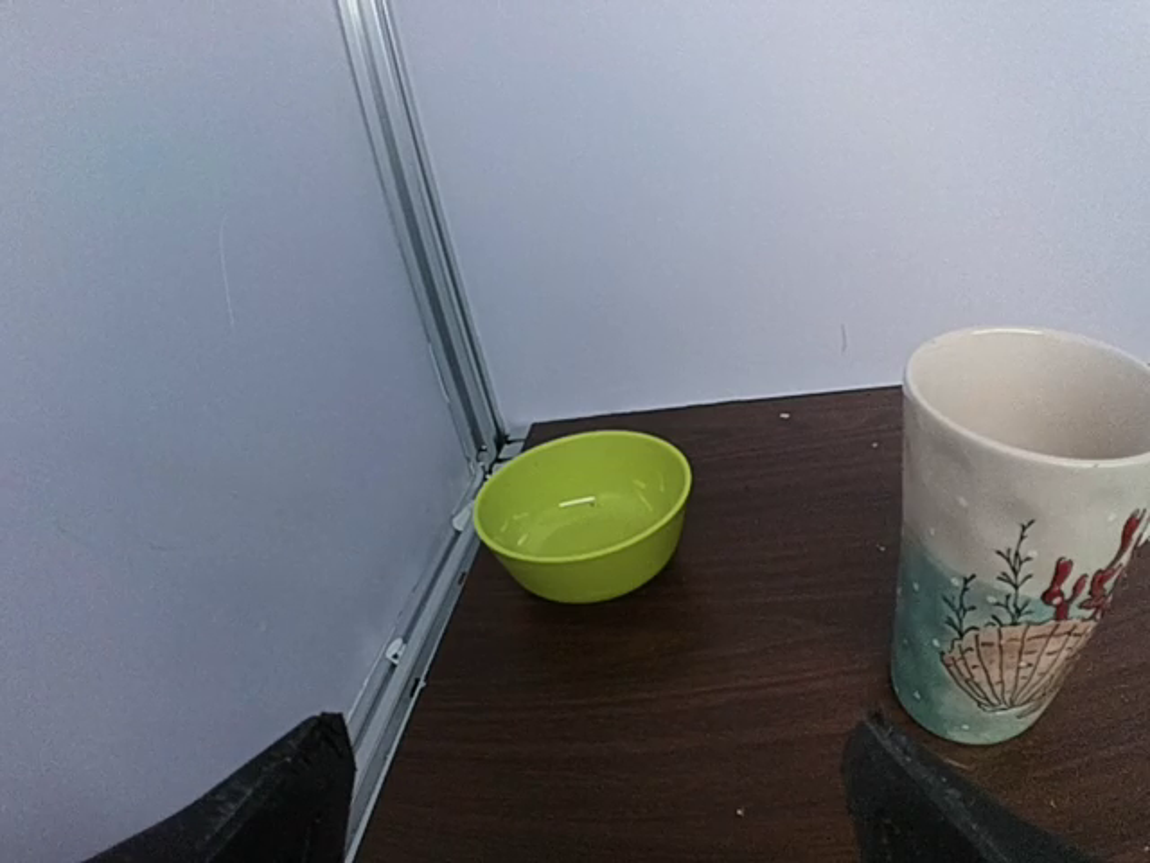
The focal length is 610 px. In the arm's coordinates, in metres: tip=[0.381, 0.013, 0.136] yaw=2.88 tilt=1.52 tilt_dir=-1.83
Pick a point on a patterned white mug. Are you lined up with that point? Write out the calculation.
Patterned white mug: pixel (1025, 421)
Going straight down, the gripper lands: below the image
Gap right in the image ≈ 0.157 m
Gap up in the image ≈ 0.110 m
Image right, in the arm's axes = (cos(yaw), sin(yaw)) = (cos(2.88), sin(2.88)) = (-0.966, 0.259)
Image up, in the arm's axes = (-sin(yaw), cos(yaw)) = (-0.259, -0.966)
Move = gap right × image right + gap up × image up = 0.157 × (-0.966, 0.259) + 0.110 × (-0.259, -0.966) = (-0.180, -0.066) m
New position = tip + move = (0.381, 0.013) + (-0.180, -0.066) = (0.201, -0.053) m
Distance to move = √((-0.180)² + (-0.066)²) = 0.192 m
Lined up (within 0.02 m)? 0.192 ≥ 0.02, so no
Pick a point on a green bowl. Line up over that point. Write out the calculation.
Green bowl: pixel (581, 516)
Going straight down, the gripper lands: below the image
Gap right in the image ≈ -0.030 m
Gap up in the image ≈ 0.232 m
Image right, in the arm's axes = (cos(yaw), sin(yaw)) = (cos(2.88), sin(2.88)) = (-0.966, 0.259)
Image up, in the arm's axes = (-sin(yaw), cos(yaw)) = (-0.259, -0.966)
Move = gap right × image right + gap up × image up = -0.030 × (-0.966, 0.259) + 0.232 × (-0.259, -0.966) = (-0.031, -0.232) m
New position = tip + move = (0.381, 0.013) + (-0.031, -0.232) = (0.350, -0.219) m
Distance to move = √((-0.031)² + (-0.232)²) = 0.234 m
Lined up already (within 0.02 m)? 0.234 ≥ 0.02, so no
